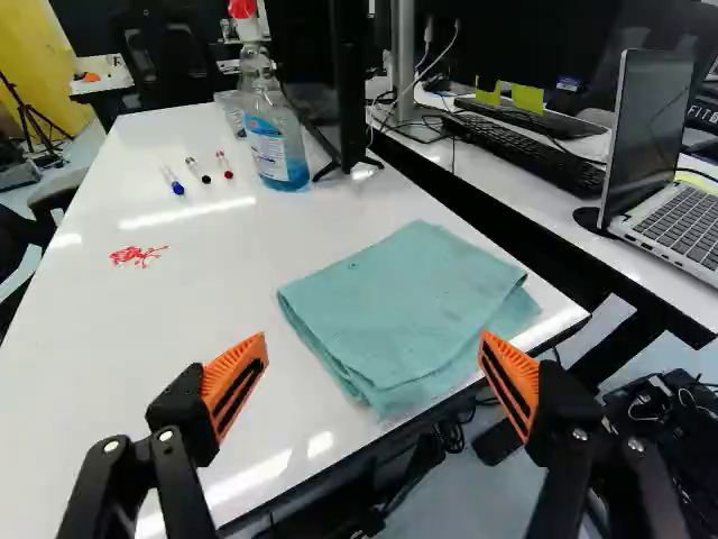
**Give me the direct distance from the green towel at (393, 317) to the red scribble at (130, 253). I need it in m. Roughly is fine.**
About 0.38 metres apart.

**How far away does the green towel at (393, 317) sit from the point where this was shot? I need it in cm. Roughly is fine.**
Approximately 28 centimetres.

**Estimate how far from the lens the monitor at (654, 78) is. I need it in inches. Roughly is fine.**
Depth: 13 inches.

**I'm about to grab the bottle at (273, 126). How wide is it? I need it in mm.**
Best guess: 95 millimetres.

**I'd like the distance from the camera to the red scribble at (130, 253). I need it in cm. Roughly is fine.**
Close to 37 centimetres.

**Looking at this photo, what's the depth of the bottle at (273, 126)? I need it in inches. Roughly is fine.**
Roughly 17 inches.

